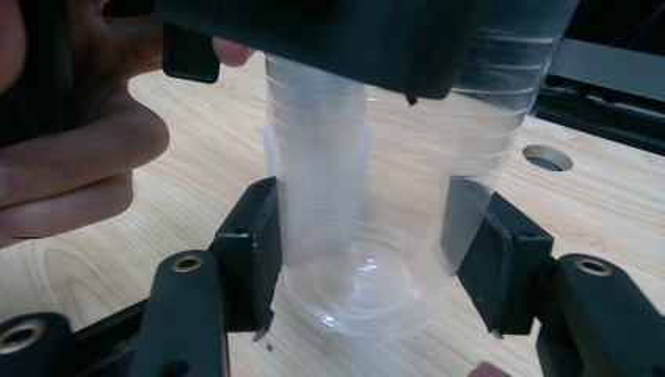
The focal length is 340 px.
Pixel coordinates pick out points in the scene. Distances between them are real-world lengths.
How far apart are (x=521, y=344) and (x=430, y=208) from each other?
190 millimetres

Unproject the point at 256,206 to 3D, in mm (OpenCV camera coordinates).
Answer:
(-18, 4, 83)

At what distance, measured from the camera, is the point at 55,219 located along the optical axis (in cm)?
11.5

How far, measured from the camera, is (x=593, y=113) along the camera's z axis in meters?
1.673

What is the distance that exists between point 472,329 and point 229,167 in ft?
0.848

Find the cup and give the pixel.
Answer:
[369,236]

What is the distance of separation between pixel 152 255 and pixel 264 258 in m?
0.221

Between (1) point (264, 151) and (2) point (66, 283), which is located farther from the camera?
(1) point (264, 151)

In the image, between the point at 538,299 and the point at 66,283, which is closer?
the point at 538,299

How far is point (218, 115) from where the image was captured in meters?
0.425

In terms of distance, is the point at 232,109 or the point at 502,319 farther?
the point at 232,109

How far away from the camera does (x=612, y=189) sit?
32.9 centimetres

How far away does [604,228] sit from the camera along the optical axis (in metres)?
0.289

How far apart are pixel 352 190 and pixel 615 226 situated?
1.054 feet

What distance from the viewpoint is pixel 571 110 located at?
1.700 meters

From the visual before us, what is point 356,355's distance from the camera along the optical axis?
0.677 feet

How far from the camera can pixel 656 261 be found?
263 mm

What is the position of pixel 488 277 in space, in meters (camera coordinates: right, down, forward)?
(0.038, 0.021, 0.081)
